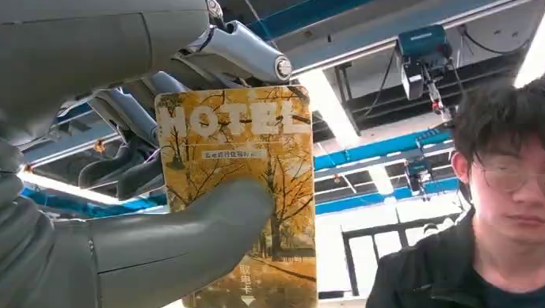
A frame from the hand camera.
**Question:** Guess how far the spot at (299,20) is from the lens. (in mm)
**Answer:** About 2076 millimetres.

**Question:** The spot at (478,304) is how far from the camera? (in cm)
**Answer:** About 50 centimetres.

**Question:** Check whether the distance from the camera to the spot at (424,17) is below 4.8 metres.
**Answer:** Yep.

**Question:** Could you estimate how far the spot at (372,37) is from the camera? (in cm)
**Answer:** About 223 centimetres.

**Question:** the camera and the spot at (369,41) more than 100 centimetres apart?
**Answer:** Yep.

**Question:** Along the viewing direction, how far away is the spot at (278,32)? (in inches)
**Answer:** About 83 inches.

